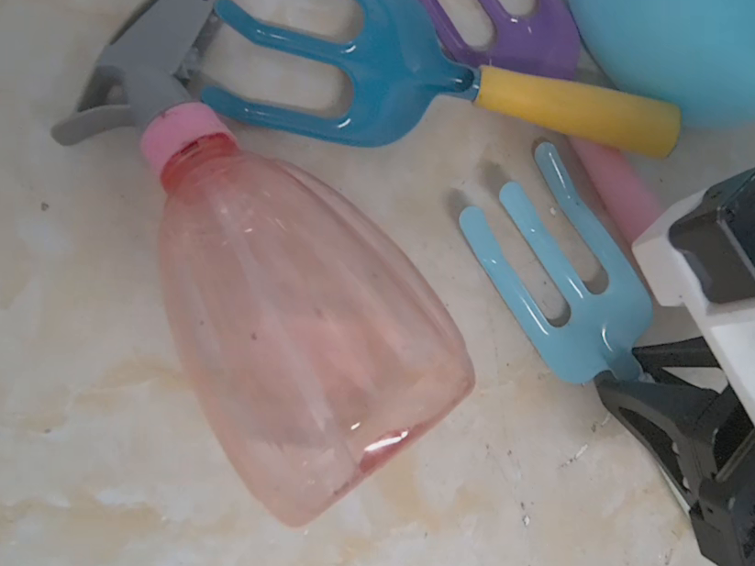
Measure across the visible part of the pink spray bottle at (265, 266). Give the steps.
Physical span ~ 17.3 cm
Endpoints: (121, 28), (384, 462)
Span in the image = sqrt((384 - 121)**2 + (462 - 28)**2) = 507 px
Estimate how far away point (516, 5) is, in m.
0.311
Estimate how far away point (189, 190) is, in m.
0.200
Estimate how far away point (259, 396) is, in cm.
17.8
